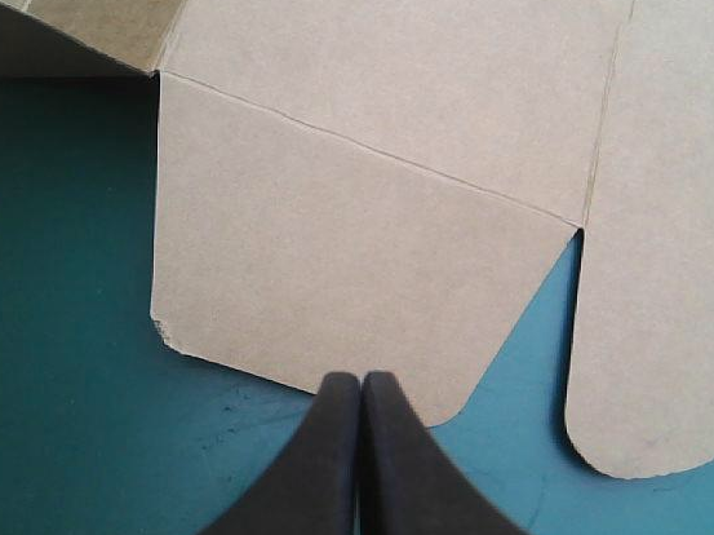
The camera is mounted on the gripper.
- the spot at pixel (459, 411) observed depth: 25cm.
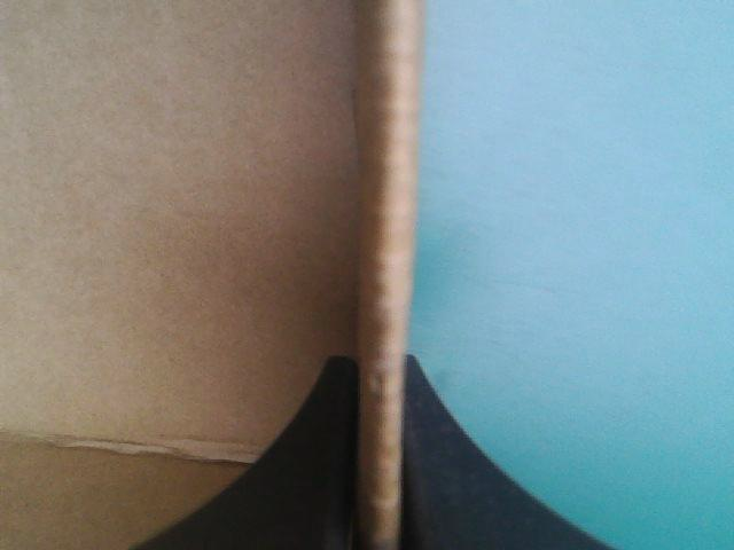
- the spot at pixel (475, 92) observed depth: 18cm.
